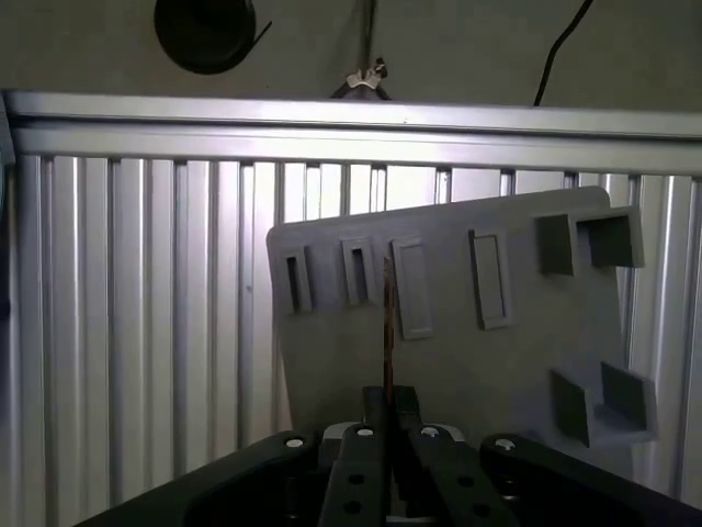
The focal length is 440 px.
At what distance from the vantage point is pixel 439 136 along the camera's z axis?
0.262 meters

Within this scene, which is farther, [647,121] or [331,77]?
[331,77]

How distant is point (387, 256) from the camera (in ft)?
0.829

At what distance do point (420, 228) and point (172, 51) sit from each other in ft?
3.222

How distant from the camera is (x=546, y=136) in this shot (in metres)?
0.264

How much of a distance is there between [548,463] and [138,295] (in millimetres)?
239

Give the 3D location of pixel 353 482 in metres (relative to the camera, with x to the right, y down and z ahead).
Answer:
(0.000, 0.046, 0.093)

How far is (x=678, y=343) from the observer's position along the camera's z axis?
0.270m

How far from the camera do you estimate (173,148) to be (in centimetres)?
25.6

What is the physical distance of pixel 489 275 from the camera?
0.252m

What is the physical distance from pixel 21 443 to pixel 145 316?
111 mm

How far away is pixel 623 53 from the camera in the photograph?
1.030 m

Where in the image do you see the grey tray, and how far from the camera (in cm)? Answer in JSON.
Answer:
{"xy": [528, 361], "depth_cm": 26.1}

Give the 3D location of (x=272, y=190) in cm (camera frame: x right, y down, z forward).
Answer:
(-4.7, -4.6, 25.9)

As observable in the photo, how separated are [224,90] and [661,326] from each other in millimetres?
1016

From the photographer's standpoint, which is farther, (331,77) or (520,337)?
(331,77)

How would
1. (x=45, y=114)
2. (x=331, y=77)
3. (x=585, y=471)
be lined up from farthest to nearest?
1. (x=331, y=77)
2. (x=45, y=114)
3. (x=585, y=471)

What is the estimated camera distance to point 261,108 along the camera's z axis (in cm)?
25.5
